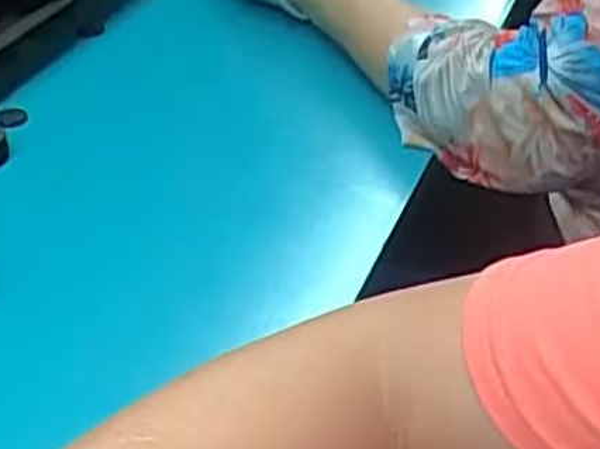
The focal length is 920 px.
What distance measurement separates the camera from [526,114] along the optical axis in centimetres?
51.0

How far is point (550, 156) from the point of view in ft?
1.714

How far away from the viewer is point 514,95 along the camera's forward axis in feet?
1.677

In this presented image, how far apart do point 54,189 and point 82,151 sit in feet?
0.119

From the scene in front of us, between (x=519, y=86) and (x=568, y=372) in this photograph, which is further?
(x=519, y=86)

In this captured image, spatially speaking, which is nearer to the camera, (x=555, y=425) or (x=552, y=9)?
(x=555, y=425)

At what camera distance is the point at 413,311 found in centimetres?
33.2

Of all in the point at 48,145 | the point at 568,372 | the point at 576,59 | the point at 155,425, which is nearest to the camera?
the point at 568,372

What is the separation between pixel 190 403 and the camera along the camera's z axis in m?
0.303

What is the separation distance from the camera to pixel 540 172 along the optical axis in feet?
1.742

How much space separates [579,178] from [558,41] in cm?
8.2

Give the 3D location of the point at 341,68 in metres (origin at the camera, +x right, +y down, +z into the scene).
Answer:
(0.029, -0.108, 0.644)

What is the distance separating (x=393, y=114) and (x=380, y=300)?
27.3 centimetres

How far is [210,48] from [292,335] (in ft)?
1.628

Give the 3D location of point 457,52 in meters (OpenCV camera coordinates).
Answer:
(0.091, -0.099, 0.539)

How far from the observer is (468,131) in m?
0.536

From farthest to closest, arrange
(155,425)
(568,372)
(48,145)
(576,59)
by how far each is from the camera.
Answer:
(48,145) > (576,59) > (155,425) > (568,372)

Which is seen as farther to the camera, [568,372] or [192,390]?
[192,390]

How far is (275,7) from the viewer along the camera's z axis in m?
0.820

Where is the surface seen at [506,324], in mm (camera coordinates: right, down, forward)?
(66, 32, 292)

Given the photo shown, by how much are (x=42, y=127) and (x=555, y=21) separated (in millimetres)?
365

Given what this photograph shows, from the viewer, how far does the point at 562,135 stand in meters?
0.511
